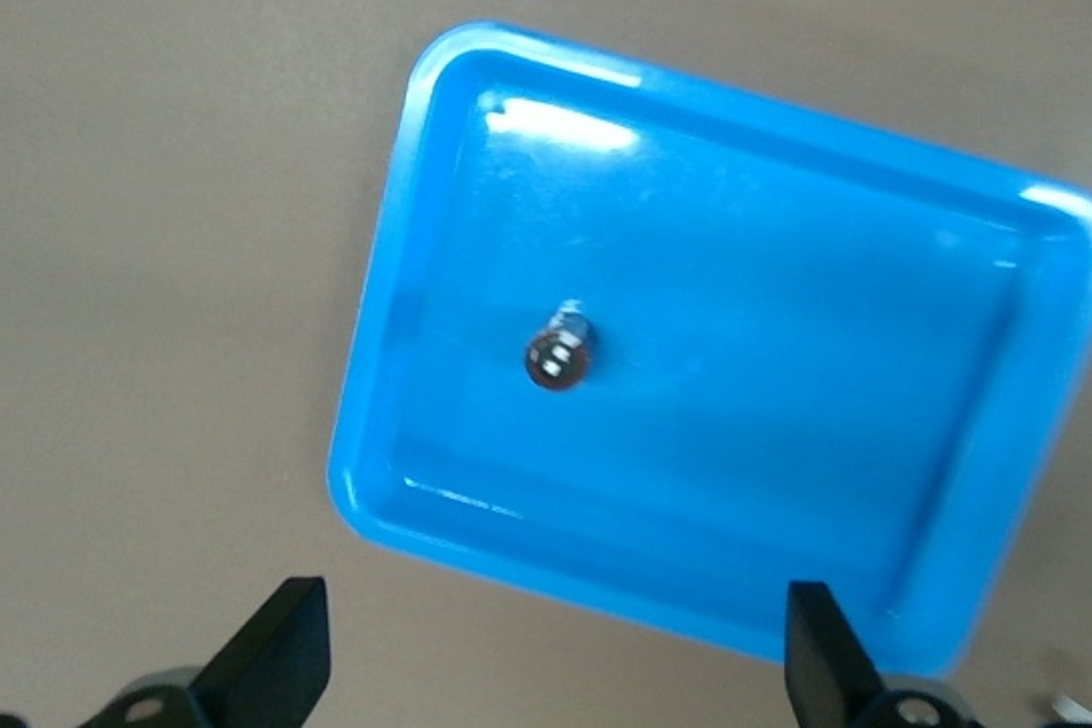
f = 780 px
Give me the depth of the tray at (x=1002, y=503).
14.7 in
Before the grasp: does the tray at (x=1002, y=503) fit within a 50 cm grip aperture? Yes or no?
yes
